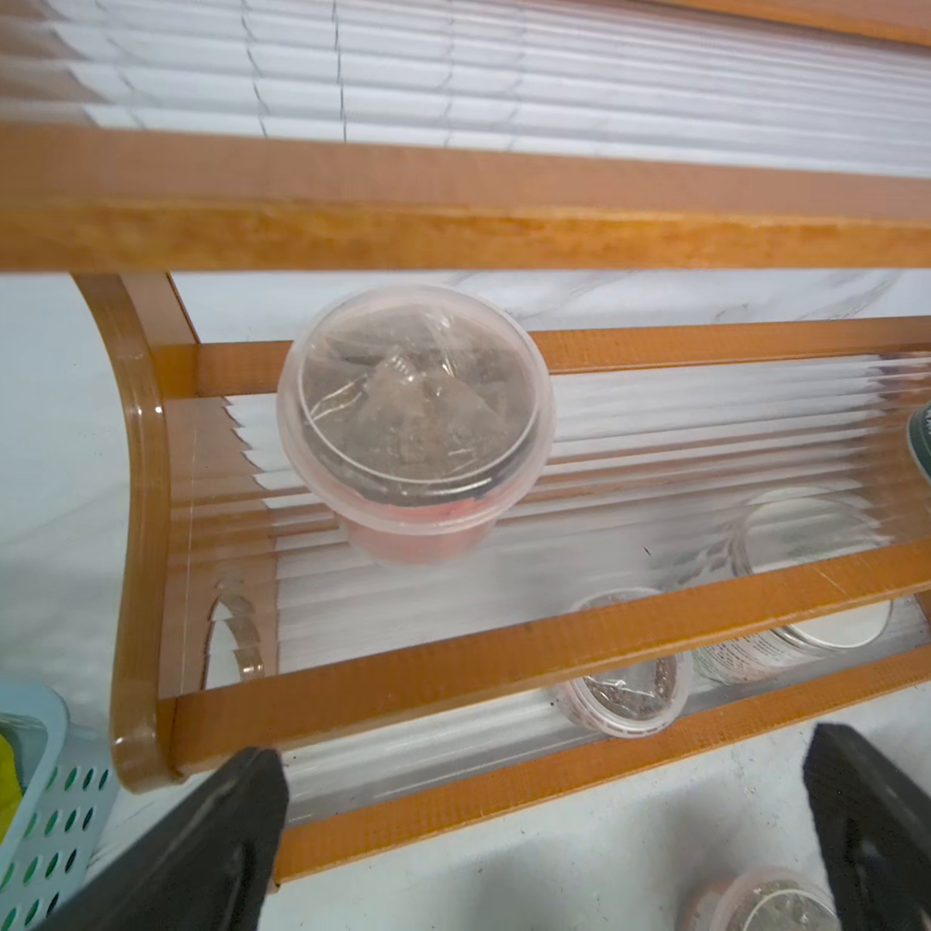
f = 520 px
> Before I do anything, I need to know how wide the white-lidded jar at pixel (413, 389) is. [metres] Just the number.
0.078
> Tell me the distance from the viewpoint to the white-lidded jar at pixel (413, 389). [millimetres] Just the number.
149
